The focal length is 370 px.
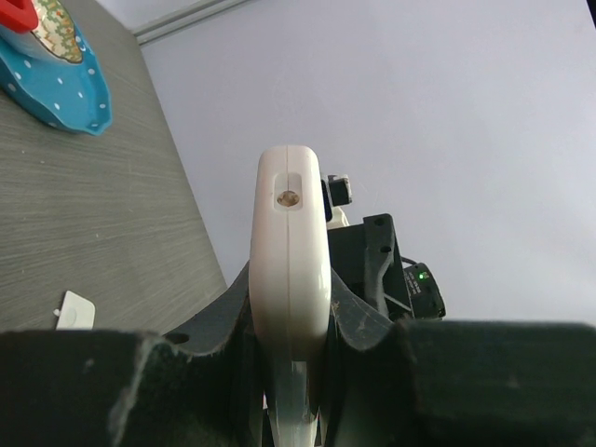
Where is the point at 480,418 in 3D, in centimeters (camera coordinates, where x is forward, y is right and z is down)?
(3.4, 1.7, 1.8)

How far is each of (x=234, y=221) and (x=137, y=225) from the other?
319mm

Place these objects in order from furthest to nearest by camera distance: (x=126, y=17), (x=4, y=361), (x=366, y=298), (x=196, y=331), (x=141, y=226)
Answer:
(x=126, y=17) → (x=141, y=226) → (x=366, y=298) → (x=196, y=331) → (x=4, y=361)

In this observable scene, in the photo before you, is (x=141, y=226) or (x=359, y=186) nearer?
(x=141, y=226)

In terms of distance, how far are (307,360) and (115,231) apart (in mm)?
417

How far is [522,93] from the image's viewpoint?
2.502 feet

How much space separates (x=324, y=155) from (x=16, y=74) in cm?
54.9

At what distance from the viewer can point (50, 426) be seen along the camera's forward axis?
0.111 ft

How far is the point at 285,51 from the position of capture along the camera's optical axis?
784 mm

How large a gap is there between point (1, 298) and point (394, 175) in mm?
689

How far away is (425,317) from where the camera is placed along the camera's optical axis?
328mm

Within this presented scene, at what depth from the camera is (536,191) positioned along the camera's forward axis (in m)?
0.771

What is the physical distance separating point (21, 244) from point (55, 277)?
0.040m

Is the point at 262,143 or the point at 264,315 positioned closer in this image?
the point at 264,315

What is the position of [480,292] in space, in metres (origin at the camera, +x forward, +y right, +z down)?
(0.787, 0.392, 0.146)

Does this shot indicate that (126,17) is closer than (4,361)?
No

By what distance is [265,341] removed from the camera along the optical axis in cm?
8.2

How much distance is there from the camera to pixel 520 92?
76.3cm

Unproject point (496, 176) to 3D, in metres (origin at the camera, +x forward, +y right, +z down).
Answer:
(0.774, 0.422, -0.105)

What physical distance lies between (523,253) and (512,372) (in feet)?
2.878

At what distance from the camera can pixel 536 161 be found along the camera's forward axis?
0.768 meters

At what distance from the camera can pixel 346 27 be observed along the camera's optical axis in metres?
0.775

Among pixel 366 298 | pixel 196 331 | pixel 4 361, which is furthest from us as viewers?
pixel 366 298
